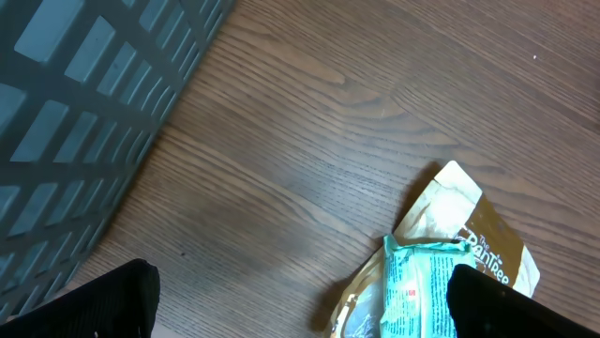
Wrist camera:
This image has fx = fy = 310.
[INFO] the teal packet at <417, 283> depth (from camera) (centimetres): 25.0
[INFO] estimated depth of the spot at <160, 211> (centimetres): 27.5
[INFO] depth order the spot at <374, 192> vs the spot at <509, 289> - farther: spot at <374, 192>
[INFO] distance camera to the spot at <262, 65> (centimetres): 28.7
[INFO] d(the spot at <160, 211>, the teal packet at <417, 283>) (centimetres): 23.2
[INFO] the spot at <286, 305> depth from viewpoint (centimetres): 28.3
